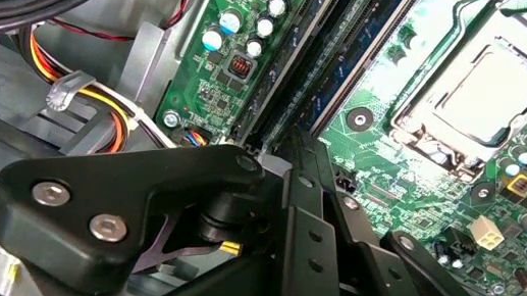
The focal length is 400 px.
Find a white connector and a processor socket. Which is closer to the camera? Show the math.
White connector: at (485, 233), depth ~ 20.0 cm
Processor socket: at (504, 69), depth ~ 16.2 cm
Comparison: 16.2 < 20.0
Answer: processor socket
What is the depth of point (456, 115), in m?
0.173
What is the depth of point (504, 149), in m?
0.183
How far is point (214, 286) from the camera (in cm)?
7.6
